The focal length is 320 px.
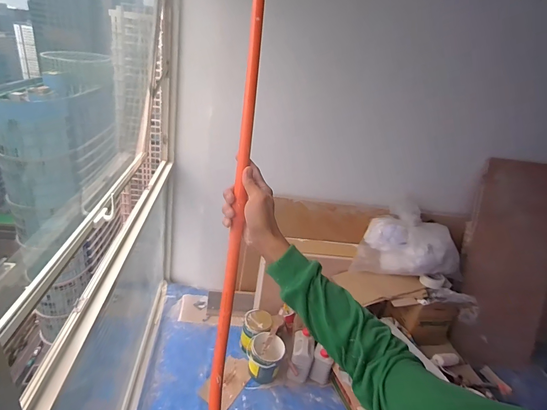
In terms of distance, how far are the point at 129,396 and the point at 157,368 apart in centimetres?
19.0

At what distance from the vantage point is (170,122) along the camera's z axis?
172.0 cm

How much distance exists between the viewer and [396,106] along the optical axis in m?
2.465

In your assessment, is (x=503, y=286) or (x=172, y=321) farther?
(x=503, y=286)

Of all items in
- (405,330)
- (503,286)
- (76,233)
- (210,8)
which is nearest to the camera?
(76,233)

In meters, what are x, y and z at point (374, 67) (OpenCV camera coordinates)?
(0.727, -1.010, 2.412)

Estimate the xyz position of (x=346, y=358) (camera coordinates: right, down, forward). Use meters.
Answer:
(0.099, 0.213, 0.450)

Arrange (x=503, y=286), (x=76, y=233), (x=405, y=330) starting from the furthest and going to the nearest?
(x=503, y=286)
(x=405, y=330)
(x=76, y=233)

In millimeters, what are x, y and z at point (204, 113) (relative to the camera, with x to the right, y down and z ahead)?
(-403, -531, 1795)

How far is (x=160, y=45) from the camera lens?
4.953 feet

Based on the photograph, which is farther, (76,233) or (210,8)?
(210,8)

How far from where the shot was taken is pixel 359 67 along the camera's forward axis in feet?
7.869

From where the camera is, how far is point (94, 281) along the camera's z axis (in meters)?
0.863

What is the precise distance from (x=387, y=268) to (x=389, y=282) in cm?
8.0

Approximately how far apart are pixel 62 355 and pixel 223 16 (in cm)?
159.9

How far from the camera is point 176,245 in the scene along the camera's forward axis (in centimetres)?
209.9

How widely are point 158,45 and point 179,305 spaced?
5.183ft

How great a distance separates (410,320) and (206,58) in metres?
1.805

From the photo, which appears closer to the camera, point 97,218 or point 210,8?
point 97,218

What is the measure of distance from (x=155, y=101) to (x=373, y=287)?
1595 millimetres

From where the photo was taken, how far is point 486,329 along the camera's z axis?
225.4cm

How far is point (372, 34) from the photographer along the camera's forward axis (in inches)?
90.21

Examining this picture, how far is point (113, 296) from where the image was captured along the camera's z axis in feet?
6.062
